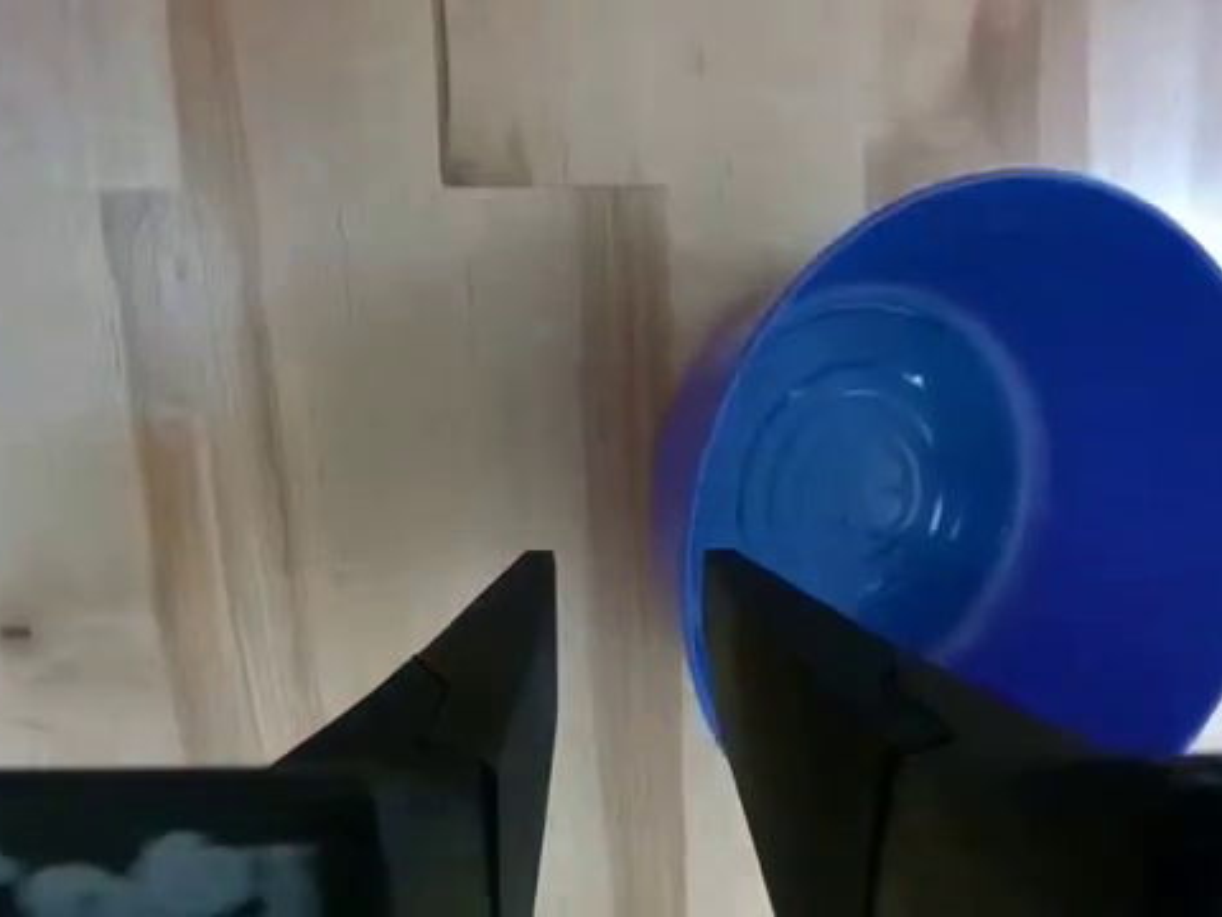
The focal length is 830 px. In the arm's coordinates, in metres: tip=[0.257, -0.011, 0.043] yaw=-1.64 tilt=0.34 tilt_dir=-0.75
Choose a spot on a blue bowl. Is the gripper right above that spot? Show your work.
Blue bowl: at (971, 436)
Spot straight below the gripper: (560, 523)
Gap right in the image ≈ 0.083 m
Gap up in the image ≈ 0.018 m
Image right, in the arm's axes = (cos(yaw), sin(yaw)) = (cos(-1.64), sin(-1.64)) = (-0.069, -0.998)
Image up, in the arm's axes = (-sin(yaw), cos(yaw)) = (0.998, -0.069)
Move = gap right · image right + gap up · image up = 0.083 · (-0.069, -0.998) + 0.018 · (0.998, -0.069) = (0.012, -0.084) m
Goal = tip + move = (0.257, -0.011) + (0.012, -0.084) = (0.269, -0.095) m
Distance to move = √(0.012² + (-0.084)²) = 0.085 m
Lined up (within 0.02 m)? 0.085 ≥ 0.02, so no
